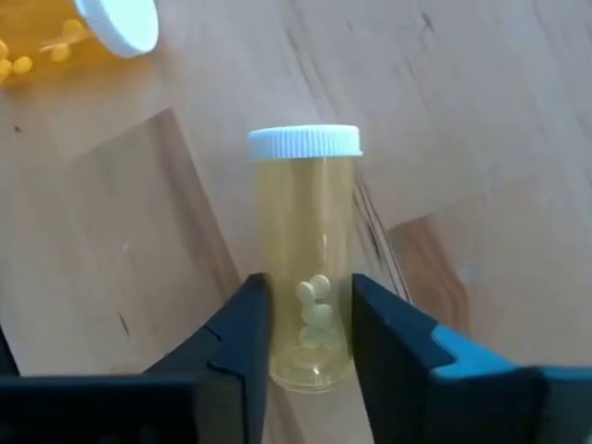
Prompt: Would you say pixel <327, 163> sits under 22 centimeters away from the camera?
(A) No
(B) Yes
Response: (B)

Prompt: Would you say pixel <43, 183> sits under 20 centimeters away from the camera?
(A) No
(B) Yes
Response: (B)

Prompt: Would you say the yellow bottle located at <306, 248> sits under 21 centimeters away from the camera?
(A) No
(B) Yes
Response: (B)

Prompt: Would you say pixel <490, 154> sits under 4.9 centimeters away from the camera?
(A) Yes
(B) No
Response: (B)

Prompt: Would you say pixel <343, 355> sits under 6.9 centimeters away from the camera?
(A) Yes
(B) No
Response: (B)

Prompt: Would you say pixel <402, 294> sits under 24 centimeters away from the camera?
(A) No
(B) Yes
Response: (B)

